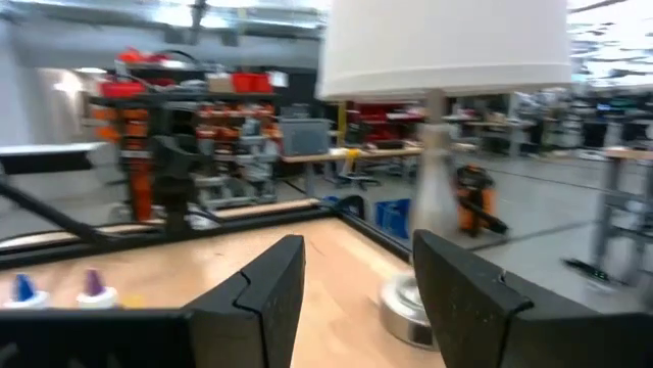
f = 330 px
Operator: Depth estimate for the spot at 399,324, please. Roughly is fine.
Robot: About 38 cm.
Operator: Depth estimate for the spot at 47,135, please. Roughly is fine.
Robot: About 393 cm.
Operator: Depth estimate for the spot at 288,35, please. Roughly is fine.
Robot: About 486 cm.
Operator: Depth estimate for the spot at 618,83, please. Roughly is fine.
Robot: About 482 cm.
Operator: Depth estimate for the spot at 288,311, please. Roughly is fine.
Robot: About 8 cm.
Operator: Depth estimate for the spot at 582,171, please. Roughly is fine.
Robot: About 484 cm.
